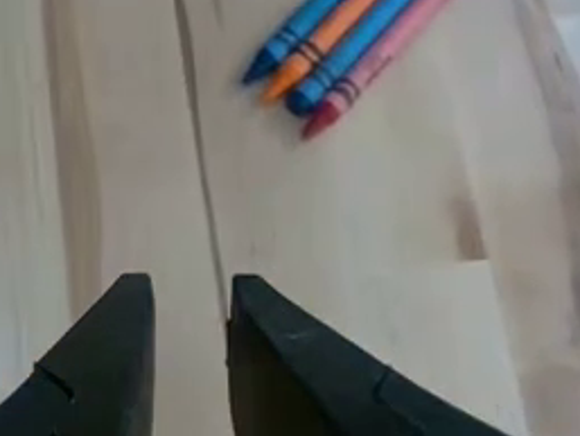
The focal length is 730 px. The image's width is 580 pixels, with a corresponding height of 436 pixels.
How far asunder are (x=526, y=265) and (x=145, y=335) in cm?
19.0

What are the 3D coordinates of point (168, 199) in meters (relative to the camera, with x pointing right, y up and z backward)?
(-0.037, 0.006, -0.222)

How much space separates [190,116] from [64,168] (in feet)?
0.14

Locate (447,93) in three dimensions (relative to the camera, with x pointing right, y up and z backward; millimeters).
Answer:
(51, 42, -260)

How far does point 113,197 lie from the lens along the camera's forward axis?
217 mm

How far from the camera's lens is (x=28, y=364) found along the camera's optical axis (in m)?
0.20

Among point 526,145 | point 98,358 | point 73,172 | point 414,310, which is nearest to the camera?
point 98,358

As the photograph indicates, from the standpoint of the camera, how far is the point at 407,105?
0.836ft

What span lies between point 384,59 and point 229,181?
0.07 meters

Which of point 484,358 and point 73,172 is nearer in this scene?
point 73,172

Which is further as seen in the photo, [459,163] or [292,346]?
[459,163]

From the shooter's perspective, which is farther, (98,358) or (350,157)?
(350,157)

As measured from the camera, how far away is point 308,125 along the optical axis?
0.24m

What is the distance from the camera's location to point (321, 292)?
0.23m

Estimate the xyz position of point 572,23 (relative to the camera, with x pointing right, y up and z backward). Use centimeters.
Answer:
(9.7, 6.9, -28.2)

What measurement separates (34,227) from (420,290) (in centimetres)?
11.9

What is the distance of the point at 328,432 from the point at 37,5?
0.20m

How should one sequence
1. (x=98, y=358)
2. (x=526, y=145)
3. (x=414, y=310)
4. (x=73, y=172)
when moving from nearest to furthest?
1. (x=98, y=358)
2. (x=73, y=172)
3. (x=414, y=310)
4. (x=526, y=145)

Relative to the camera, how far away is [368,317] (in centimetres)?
23.3

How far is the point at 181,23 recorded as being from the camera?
23.8 cm

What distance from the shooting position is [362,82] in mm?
244

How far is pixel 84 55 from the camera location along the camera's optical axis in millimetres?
225

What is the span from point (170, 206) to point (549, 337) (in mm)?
124
